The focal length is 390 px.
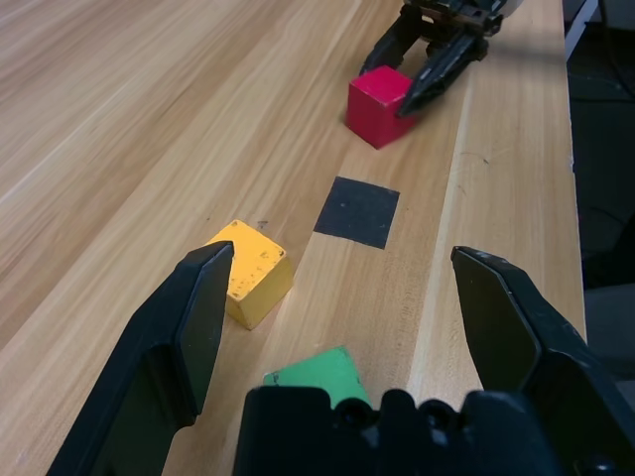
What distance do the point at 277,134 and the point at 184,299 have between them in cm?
26.0

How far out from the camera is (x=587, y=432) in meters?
0.069

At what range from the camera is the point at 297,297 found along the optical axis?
0.768 feet

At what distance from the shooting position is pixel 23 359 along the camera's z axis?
211 mm

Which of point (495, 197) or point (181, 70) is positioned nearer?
point (495, 197)

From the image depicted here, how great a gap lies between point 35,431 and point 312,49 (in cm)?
38.8

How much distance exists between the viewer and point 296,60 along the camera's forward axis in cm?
39.2

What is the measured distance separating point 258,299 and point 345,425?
0.150 m

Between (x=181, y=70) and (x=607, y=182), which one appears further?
(x=607, y=182)

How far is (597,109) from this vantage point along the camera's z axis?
1.580m

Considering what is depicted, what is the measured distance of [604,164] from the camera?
140.0cm

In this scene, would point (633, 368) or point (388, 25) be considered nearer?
point (633, 368)

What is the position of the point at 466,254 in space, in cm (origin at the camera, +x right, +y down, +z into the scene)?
(4.4, 0.4, 11.5)

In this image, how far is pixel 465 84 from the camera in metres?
0.364

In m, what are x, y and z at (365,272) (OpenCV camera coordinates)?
(0.030, 0.019, 0.245)

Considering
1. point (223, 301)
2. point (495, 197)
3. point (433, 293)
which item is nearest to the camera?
point (223, 301)

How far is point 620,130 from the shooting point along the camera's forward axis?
1.500 metres

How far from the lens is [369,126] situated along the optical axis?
0.308 metres

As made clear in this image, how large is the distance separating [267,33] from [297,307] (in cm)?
33.6

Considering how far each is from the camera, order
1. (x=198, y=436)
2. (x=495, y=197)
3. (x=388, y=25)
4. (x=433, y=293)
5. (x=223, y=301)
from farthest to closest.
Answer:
1. (x=388, y=25)
2. (x=495, y=197)
3. (x=433, y=293)
4. (x=198, y=436)
5. (x=223, y=301)

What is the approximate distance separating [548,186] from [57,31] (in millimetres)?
526

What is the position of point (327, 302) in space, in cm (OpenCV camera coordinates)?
(0.6, 3.6, 23.2)

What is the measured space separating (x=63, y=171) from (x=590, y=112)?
1.880 m
